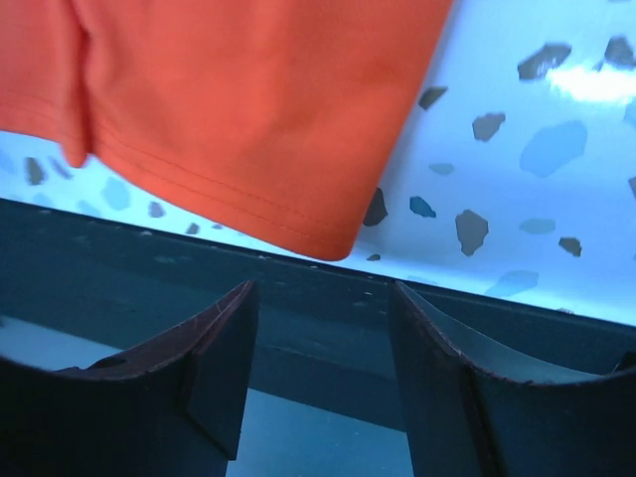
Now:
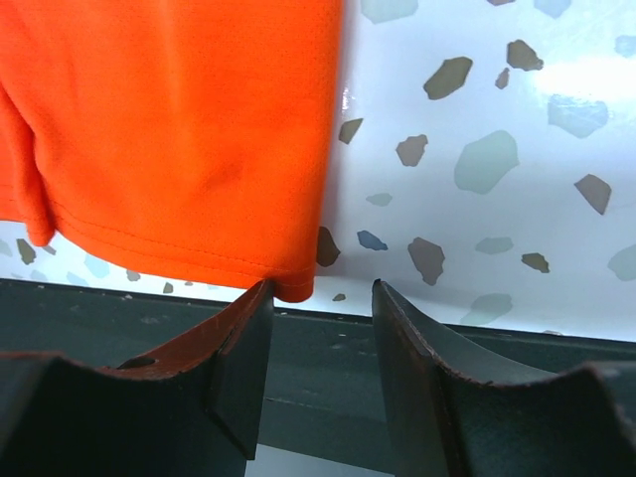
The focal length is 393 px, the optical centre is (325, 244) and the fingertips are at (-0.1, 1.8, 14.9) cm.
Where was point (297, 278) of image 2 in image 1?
[339, 237]
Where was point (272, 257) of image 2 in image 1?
[323, 214]
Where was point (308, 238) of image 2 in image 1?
[362, 200]
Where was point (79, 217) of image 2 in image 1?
[127, 143]
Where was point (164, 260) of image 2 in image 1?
[210, 200]
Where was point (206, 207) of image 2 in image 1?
[269, 152]
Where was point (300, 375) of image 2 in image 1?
[315, 327]
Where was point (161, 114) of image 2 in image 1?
[240, 48]
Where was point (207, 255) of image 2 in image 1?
[258, 201]
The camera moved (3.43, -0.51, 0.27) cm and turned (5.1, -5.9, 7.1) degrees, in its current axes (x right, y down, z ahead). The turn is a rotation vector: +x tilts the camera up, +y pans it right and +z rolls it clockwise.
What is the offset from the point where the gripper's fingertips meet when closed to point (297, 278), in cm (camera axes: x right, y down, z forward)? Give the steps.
Match in image 1: (339, 237)
Lens distortion: small
Without the rotation = (339, 237) rotated by (-5.1, 5.9, -7.1) degrees = (381, 268)
Disparity in x = 381 - 297 = 84 px
Pixels from centre = 381 - 325 = 56 px
Depth = (focal length × move right - pixels from centre × move ahead) / disparity = (393 × 3.43 - 56 × 0.27) / 84 = (1347.99 - 15.12) / 84 = 1332.87 / 84 = 15.9 cm
Right of the camera = (x - centre x) × depth / focal length = (297 - 325) × 15.9 / 393 = -1.1 cm
Down from the camera = (y - centre y) × depth / focal length = (278 - 244) × 15.9 / 393 = 1.4 cm
From the fingertips = (right, down, depth) - fingertips = (-1.1, 1.4, 15.9) - (-0.1, 1.8, 14.9) = (-1.0, -0.4, 1.0) cm
Between the fingers? maybe
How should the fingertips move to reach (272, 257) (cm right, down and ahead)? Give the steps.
Match in image 1: (323, 214)
Lens distortion: small
Without the rotation = (323, 214) rotated by (-5.1, 5.9, -7.1) degrees = (362, 247)
Disparity in x = 362 - 272 = 90 px
Pixels from centre = 362 - 325 = 37 px
Depth = (focal length × move right - pixels from centre × move ahead) / disparity = (393 × 3.43 - 37 × 0.27) / 90 = (1347.99 - 9.99) / 90 = 1338 / 90 = 14.9 cm
Right of the camera = (x - centre x) × depth / focal length = (272 - 325) × 14.9 / 393 = -2.0 cm
Down from the camera = (y - centre y) × depth / focal length = (257 - 244) × 14.9 / 393 = 0.5 cm
From the fingertips = (right, down, depth) - fingertips = (-2.0, 0.5, 14.9) - (-0.1, 1.8, 14.9) = (-1.9, -1.3, 0.0) cm
Between the fingers? maybe
